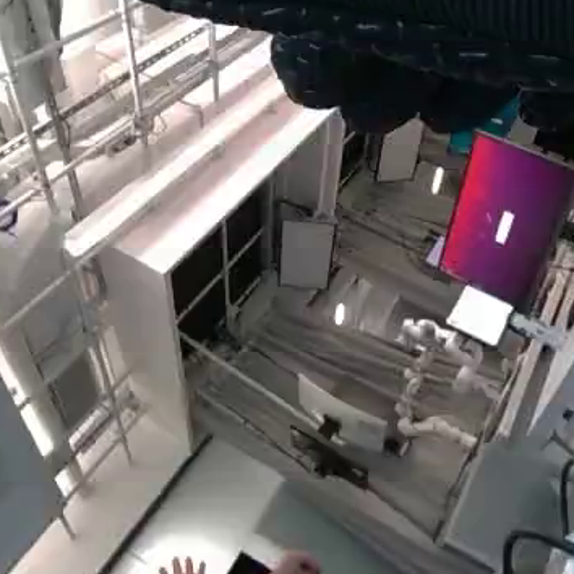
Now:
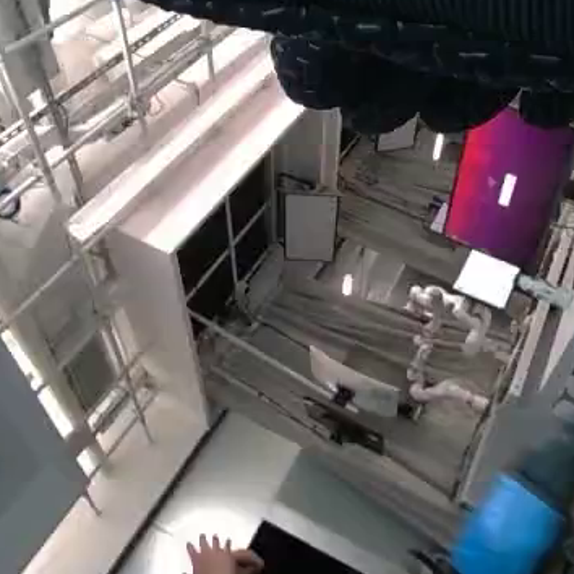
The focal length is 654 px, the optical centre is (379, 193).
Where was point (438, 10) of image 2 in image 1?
on the gripper
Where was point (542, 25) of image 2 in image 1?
on the gripper
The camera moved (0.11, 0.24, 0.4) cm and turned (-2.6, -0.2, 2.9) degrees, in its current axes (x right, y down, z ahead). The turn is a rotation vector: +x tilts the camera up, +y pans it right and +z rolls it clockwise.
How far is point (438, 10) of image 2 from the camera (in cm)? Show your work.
In image 1: it moves with the camera, so can't triangulate
Depth by eye ≈ 7.0 cm
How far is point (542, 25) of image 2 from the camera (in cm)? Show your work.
In image 1: it moves with the camera, so can't triangulate
Depth by eye ≈ 6.7 cm
